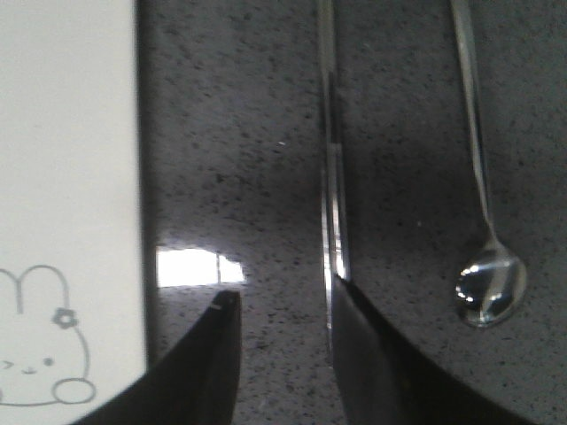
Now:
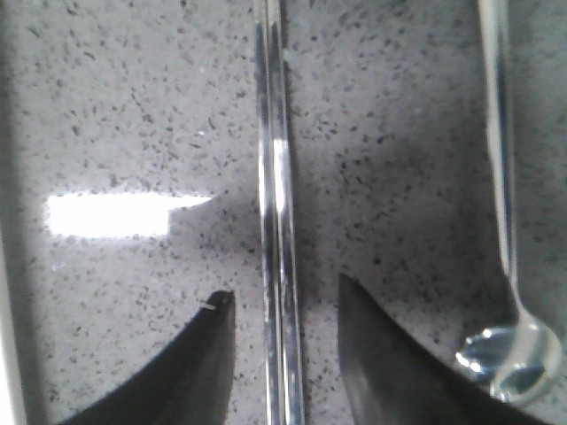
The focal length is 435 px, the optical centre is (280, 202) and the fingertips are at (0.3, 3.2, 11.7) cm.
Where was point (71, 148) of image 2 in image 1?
[191, 157]
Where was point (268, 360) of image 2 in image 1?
[326, 302]
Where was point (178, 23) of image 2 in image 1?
[268, 73]
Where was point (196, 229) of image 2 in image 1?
[275, 209]
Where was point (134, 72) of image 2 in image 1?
[236, 105]
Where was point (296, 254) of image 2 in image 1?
[345, 223]
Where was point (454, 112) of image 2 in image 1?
[446, 122]
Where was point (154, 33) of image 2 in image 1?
[251, 79]
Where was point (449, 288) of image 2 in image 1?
[449, 239]
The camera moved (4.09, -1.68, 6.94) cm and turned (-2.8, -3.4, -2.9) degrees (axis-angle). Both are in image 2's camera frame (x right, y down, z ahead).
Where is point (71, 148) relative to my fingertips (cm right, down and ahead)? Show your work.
Match in image 1: (191, 157)
Lens distortion: small
Without the rotation = (191, 157) rotated by (2.8, 3.4, 2.9) degrees = (220, 132)
Shift in x = 220 − 71 = 149 px
Pixels from centre = 220 − 280 = -60 px
Depth = (focal length × move right − pixels from centre × move ahead) / shift = (435 × 4.09 − (-60) × 6.94) / 149 = (1779.15 − (-416.4)) / 149 = 2195.55 / 149 = 14.7 cm
Right of the camera = (x − centre x) × depth / focal length = (71 − 280) × 14.7 / 435 = -7.1 cm
Down from the camera = (y − centre y) × depth / focal length = (148 − 202) × 14.7 / 435 = -1.8 cm
Offset = (right, down, depth) − fingertips = (-7.1, -1.8, 14.7) − (0.3, 3.2, 11.7) = (-7.4, -5.0, 3.0) cm
Is that point where the fingertips would close? no
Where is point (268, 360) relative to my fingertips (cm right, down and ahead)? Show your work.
Match in image 1: (326, 302)
Lens distortion: small
Without the rotation = (326, 302) rotated by (2.8, 3.4, 2.9) degrees = (347, 283)
Shift in x = 347 − 268 = 79 px
Pixels from centre = 347 − 280 = 67 px
Depth = (focal length × move right − pixels from centre × move ahead) / shift = (435 × 4.09 − 67 × 6.94) / 79 = (1779.15 − 464.98) / 79 = 1314.17 / 79 = 16.6 cm
Right of the camera = (x − centre x) × depth / focal length = (268 − 280) × 16.6 / 435 = -0.5 cm
Down from the camera = (y − centre y) × depth / focal length = (360 − 202) × 16.6 / 435 = 6.0 cm
Offset = (right, down, depth) − fingertips = (-0.5, 6.0, 16.6) − (0.3, 3.2, 11.7) = (-0.8, 2.8, 4.9) cm
Is that point where the fingertips would close? no
